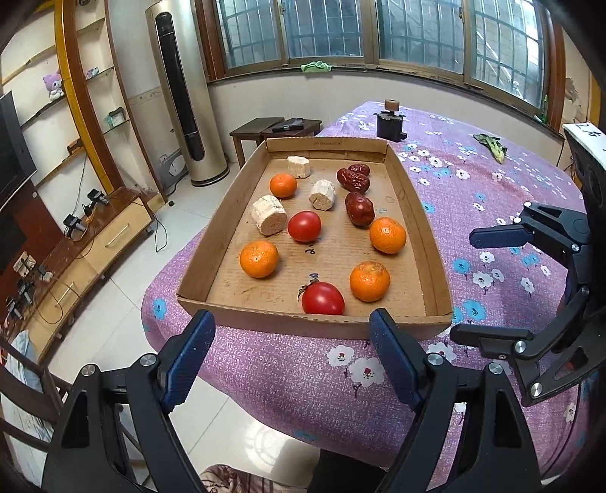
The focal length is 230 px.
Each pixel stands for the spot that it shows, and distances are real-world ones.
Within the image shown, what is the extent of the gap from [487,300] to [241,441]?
0.908 metres

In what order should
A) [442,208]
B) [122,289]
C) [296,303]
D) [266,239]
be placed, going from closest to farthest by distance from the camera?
[296,303]
[266,239]
[442,208]
[122,289]

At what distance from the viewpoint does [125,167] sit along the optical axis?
1.483 metres

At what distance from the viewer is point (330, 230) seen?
242 mm

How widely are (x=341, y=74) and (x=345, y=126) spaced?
109.0 centimetres

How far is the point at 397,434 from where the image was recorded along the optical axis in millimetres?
109

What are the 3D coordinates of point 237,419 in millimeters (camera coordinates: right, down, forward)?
(-208, 658, 706)

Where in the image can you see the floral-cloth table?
(493,197)

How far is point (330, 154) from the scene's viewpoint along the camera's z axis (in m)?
0.357

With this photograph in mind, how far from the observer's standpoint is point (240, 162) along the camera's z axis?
5.343ft

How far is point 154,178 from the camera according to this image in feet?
5.422

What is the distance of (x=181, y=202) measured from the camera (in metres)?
1.787

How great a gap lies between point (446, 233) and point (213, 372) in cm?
28.9

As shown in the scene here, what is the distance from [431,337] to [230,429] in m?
0.891

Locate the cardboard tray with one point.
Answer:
[413,212]

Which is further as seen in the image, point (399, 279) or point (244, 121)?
point (244, 121)

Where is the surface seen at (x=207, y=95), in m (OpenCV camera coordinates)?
(-0.679, -1.241, 1.516)

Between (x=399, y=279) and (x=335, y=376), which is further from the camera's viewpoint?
(x=399, y=279)

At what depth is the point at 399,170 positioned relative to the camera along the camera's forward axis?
10.83 inches
